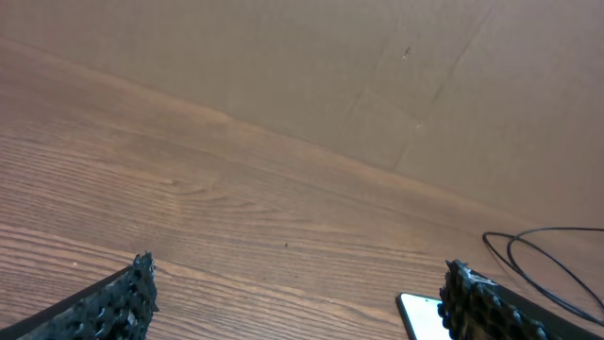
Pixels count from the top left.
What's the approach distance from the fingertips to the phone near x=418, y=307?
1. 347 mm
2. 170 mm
2
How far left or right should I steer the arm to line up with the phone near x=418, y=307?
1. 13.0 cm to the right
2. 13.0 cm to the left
1
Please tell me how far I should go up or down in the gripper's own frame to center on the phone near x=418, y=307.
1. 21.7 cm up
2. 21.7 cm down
2
